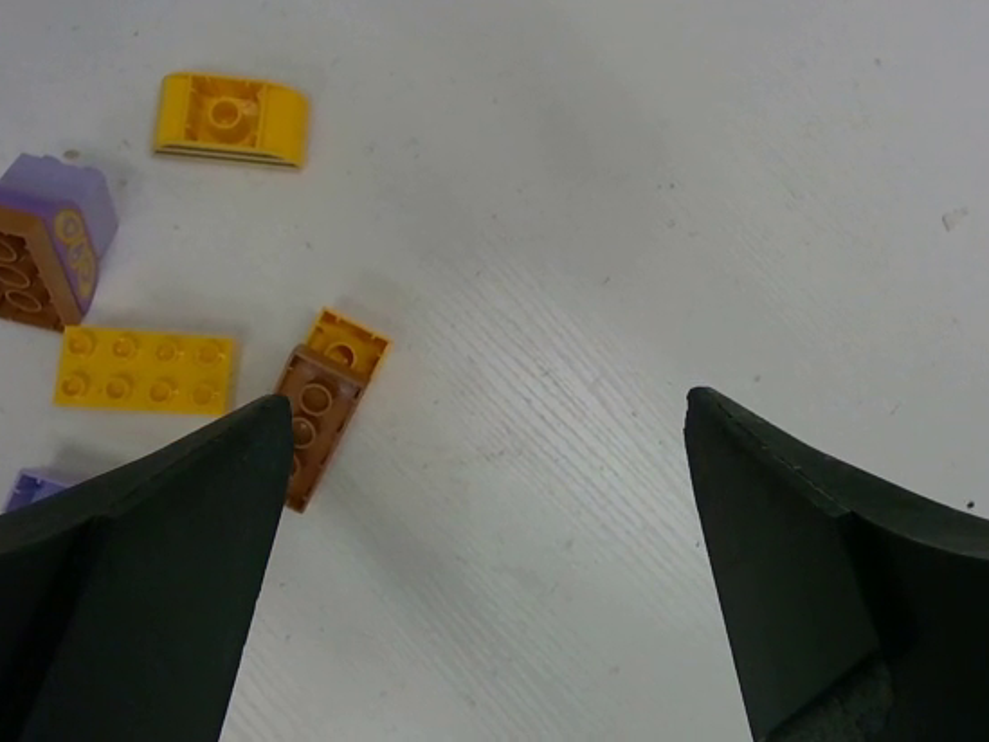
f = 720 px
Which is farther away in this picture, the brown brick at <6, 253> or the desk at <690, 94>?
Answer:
The desk.
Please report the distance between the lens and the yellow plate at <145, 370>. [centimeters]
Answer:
27.8 centimeters.
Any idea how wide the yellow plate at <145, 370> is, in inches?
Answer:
1.3 inches.
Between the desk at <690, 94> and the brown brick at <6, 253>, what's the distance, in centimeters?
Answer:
30.5 centimeters.
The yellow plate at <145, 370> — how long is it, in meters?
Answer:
0.066 meters.
